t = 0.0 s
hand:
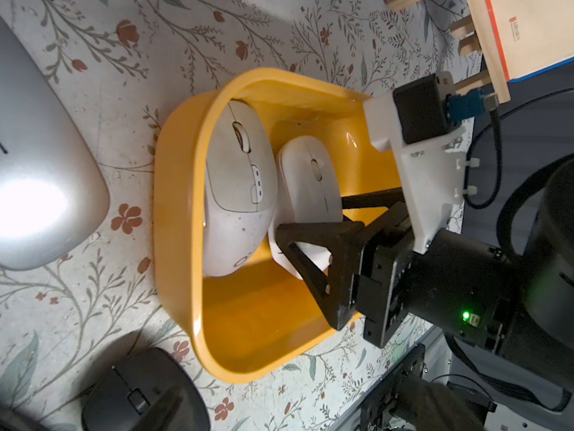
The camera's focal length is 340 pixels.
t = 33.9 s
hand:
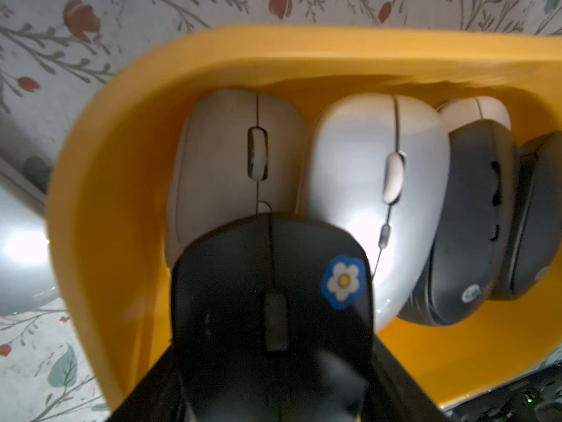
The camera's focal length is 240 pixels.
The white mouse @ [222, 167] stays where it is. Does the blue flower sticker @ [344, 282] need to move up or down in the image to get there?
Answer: up
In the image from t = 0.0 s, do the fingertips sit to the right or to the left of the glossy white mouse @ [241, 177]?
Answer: right
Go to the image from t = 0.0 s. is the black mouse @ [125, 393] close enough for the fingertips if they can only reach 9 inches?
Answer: yes
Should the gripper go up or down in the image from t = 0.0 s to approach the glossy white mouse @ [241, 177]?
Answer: up
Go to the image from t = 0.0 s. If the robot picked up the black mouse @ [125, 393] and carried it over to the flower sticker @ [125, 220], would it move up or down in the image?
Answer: up
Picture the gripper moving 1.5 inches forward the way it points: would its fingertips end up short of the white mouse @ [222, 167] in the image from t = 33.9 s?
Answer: no
